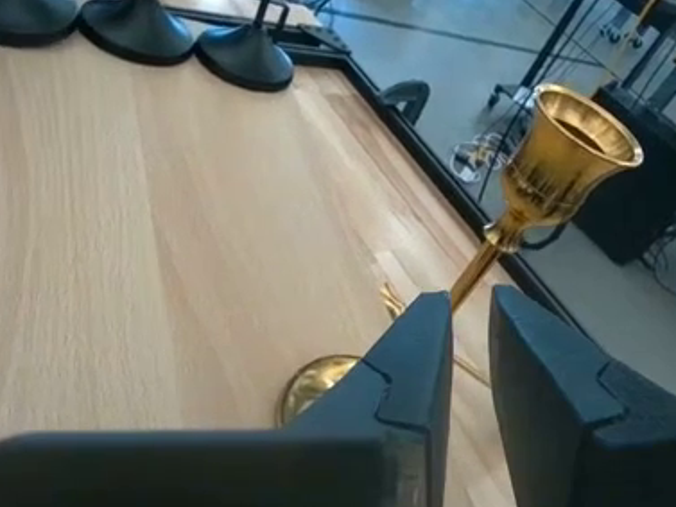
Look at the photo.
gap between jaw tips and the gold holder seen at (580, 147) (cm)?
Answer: It measures 6.1 cm.
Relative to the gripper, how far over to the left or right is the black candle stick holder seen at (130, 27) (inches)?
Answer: My estimate is 7.5 in to the left.
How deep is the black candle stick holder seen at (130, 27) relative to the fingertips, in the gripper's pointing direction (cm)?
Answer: Close to 28.1 cm.
